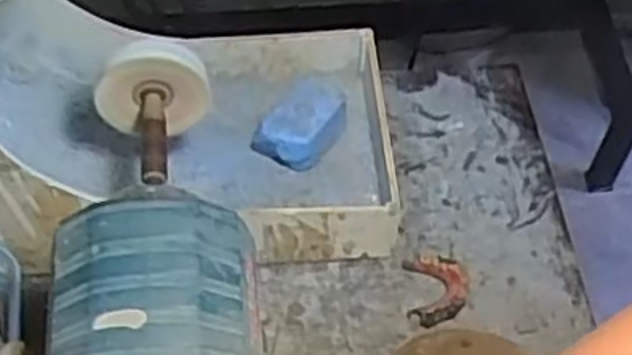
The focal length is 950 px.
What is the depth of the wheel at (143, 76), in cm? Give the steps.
Edges: (93, 89), (210, 89)
Actual size ≈ 8.7 cm
Apparent size = 210 - 93 = 117 px
Depth = focal length × actual size / apparent size = 950 × 8.7 / 117 = 70.6 cm
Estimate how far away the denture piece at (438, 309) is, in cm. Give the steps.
Edges: (433, 256), (433, 328)
Actual size ≈ 5.8 cm
Apparent size = 328 - 256 = 72 px
Depth = focal length × actual size / apparent size = 950 × 5.8 / 72 = 76.5 cm
